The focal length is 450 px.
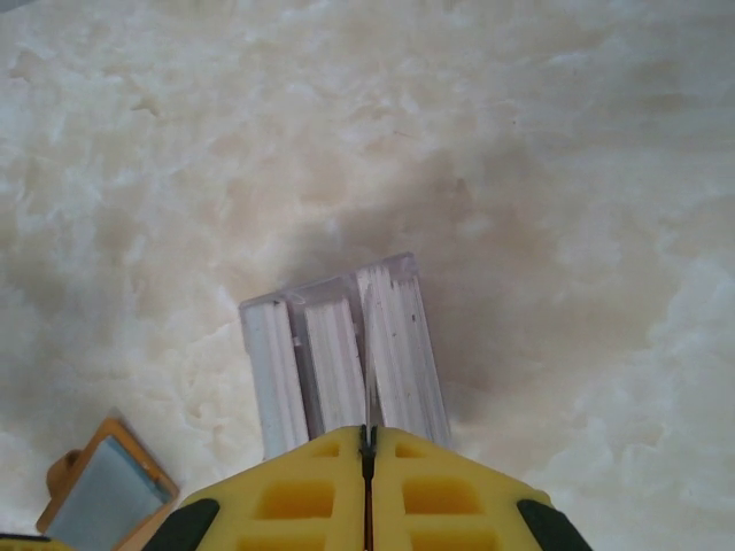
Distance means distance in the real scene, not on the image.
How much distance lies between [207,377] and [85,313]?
0.123m

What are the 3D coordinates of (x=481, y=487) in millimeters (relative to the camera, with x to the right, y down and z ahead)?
(17, 31, 67)

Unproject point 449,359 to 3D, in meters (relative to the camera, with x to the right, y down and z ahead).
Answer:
(0.042, 0.041, 0.234)

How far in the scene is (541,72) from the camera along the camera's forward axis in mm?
226

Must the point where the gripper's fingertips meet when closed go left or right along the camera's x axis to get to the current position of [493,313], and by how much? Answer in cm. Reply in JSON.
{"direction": "right", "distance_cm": 6.3}

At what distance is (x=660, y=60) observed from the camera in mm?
207

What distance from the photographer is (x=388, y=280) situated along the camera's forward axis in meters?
0.165

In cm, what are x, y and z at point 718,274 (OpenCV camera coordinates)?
(15.2, -0.2, 19.4)

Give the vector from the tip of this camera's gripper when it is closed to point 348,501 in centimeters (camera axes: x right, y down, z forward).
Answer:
(-0.3, -0.4, -3.0)

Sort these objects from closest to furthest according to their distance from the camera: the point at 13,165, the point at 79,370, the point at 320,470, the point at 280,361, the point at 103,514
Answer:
the point at 320,470 < the point at 280,361 < the point at 103,514 < the point at 79,370 < the point at 13,165

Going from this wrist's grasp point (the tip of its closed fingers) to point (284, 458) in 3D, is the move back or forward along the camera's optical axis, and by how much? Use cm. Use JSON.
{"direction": "back", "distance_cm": 1.7}

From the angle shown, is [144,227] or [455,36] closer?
[455,36]

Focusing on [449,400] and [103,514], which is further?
[103,514]

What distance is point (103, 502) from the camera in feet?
0.982

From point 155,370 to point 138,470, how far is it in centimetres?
6.6

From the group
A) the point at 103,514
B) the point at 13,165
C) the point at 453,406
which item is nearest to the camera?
the point at 453,406

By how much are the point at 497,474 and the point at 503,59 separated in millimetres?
225

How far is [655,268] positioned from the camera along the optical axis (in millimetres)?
203

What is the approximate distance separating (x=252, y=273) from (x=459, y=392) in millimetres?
144

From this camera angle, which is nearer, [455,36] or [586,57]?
[586,57]

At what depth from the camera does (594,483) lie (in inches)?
8.11

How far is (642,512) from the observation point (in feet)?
0.650

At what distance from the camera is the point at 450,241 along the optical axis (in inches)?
9.37

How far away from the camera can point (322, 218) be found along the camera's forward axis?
26.7 cm

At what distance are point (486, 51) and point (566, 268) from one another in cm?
12.2

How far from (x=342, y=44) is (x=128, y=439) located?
294mm

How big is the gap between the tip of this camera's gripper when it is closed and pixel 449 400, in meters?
0.148
